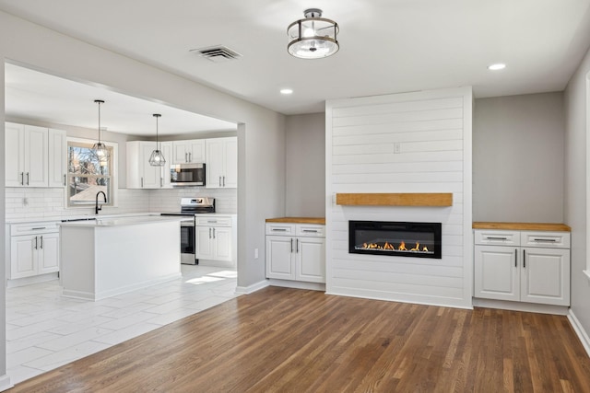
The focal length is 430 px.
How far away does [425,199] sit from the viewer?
488cm

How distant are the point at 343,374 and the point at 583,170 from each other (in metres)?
2.68

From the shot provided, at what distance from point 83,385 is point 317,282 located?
3282mm

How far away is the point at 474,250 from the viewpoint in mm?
4781

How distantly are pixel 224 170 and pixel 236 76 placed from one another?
11.6 ft

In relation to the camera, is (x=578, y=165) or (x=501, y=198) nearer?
(x=578, y=165)

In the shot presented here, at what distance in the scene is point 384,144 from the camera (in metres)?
5.16

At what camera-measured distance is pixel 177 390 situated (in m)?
2.75

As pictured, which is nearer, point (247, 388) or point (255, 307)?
point (247, 388)

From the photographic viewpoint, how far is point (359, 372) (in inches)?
120

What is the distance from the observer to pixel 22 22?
2.88 metres

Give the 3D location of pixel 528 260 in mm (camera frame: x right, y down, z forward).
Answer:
(2492, 688, 4547)

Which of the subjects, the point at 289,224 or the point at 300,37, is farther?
the point at 289,224

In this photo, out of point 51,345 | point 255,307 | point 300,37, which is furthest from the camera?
point 255,307

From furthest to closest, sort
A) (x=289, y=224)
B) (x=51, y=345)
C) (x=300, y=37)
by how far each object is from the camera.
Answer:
(x=289, y=224), (x=51, y=345), (x=300, y=37)

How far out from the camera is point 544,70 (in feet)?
13.5

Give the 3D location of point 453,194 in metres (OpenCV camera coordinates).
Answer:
(1.79, -0.02, 4.83)

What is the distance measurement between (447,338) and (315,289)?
2237 millimetres

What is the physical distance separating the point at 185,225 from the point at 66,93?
11.0 ft

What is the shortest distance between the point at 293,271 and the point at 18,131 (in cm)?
446

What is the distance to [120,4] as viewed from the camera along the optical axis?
2.72 m

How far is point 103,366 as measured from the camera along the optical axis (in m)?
3.15

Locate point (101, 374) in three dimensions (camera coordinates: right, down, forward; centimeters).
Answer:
(-137, 126, 302)
